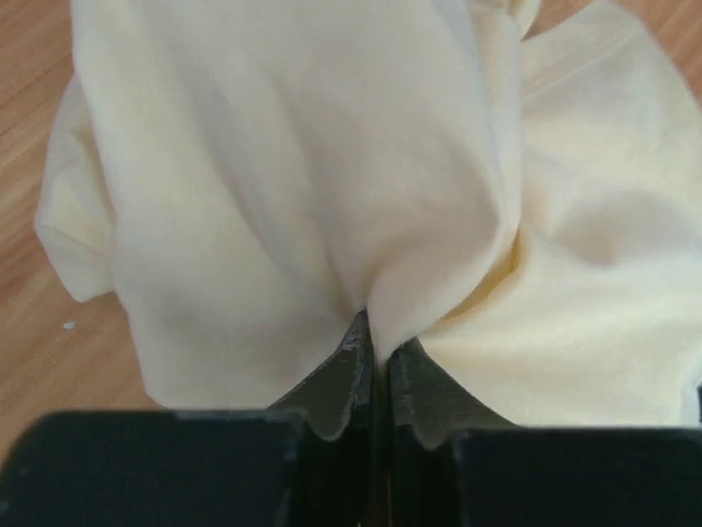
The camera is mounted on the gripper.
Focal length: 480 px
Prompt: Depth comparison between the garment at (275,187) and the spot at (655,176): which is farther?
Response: The spot at (655,176).

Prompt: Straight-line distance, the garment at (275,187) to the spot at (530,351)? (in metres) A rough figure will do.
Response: 0.10 m.

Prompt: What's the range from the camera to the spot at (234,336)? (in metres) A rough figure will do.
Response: 0.15 m.

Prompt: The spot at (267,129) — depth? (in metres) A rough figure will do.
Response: 0.14 m.

